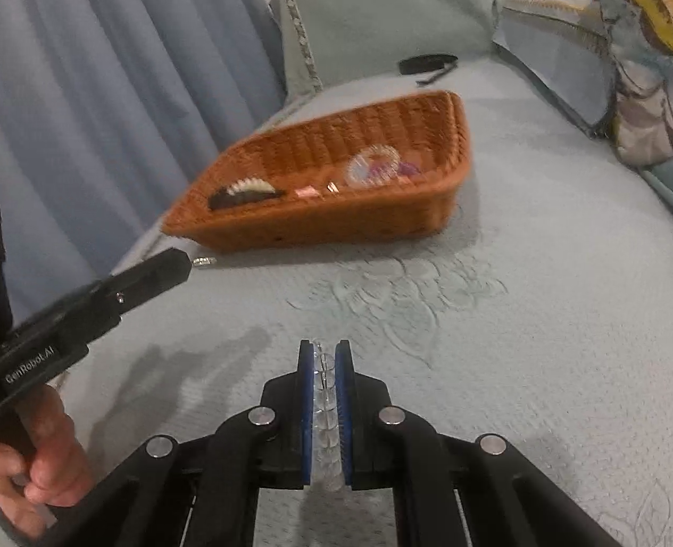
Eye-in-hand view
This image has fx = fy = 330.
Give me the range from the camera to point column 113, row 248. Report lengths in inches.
roughly 22.4in
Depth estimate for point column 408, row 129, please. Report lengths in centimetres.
roughly 32.0cm
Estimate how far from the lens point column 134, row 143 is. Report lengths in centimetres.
roughly 60.7cm
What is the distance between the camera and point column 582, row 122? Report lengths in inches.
roughly 12.3in
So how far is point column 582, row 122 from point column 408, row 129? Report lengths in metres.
roughly 0.260m
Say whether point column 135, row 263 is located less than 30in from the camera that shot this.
yes
